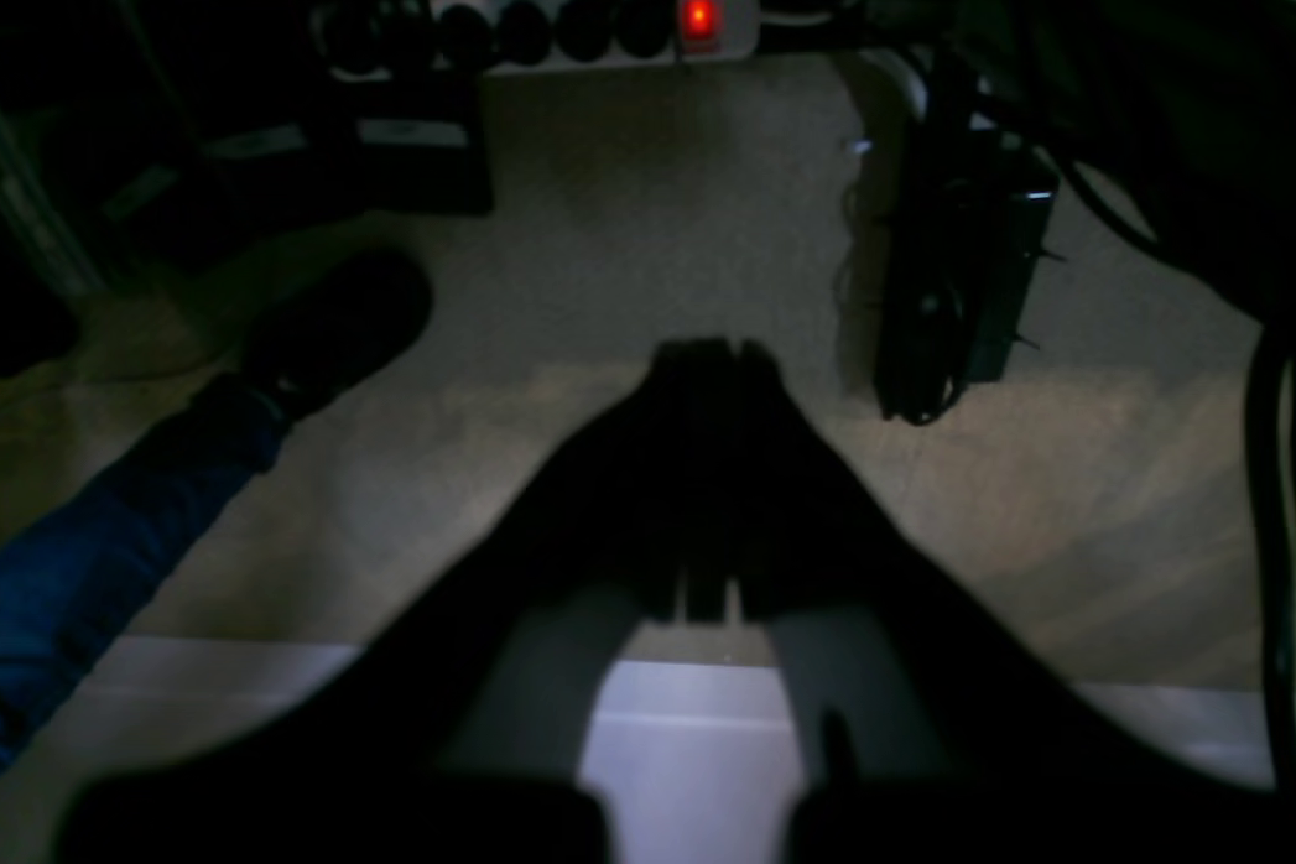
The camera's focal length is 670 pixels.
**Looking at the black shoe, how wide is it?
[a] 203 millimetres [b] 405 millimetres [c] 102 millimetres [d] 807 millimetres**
c

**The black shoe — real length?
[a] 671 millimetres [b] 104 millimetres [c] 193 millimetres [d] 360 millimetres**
c

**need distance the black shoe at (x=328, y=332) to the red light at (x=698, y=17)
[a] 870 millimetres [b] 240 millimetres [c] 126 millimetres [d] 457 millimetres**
d

